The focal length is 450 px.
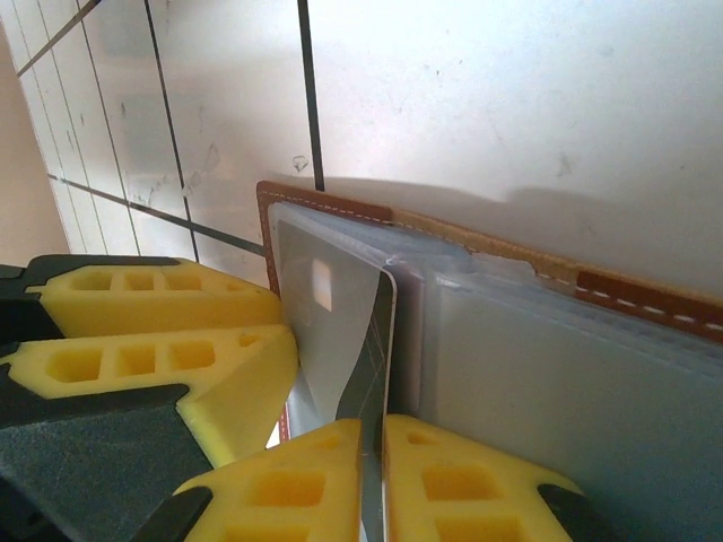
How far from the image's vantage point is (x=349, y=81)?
97mm

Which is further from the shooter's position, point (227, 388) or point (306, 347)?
point (306, 347)

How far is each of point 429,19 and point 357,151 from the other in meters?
0.032

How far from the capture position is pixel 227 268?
0.584 ft

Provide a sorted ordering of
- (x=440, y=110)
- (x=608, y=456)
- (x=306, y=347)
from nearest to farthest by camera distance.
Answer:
(x=608, y=456) < (x=440, y=110) < (x=306, y=347)

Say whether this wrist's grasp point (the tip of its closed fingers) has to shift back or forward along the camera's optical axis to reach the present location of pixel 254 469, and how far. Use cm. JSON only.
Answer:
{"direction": "back", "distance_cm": 2.4}

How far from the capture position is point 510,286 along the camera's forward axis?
0.073 metres

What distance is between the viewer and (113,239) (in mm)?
328

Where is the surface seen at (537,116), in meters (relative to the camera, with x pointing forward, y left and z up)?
(0.069, -0.027, 0.025)

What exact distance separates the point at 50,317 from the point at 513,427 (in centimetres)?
11.4

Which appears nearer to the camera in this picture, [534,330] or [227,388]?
[534,330]

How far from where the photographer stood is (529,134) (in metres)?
0.070

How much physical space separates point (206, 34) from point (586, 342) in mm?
141

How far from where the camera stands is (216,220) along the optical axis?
17.4cm

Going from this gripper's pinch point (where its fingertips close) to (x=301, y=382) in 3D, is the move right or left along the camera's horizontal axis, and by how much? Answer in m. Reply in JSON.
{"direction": "left", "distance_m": 0.020}

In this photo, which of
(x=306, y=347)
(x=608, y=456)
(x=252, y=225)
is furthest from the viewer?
(x=252, y=225)

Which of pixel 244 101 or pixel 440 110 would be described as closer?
pixel 440 110

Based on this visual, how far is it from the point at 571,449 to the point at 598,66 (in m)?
0.055

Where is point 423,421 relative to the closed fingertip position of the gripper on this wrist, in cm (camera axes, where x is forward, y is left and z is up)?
(-0.8, -1.0, 0.7)

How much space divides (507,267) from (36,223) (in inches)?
24.05

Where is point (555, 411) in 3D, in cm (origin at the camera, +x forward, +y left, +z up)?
(6.6, -2.9, -2.0)

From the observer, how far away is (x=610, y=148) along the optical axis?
0.062 m

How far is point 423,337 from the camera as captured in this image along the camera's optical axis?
0.269ft

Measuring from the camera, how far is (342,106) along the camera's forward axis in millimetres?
101

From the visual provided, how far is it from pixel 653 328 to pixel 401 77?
62 mm

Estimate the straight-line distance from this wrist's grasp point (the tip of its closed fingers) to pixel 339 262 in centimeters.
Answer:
3.8

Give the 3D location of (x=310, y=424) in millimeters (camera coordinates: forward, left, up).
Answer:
(130, 15, -43)
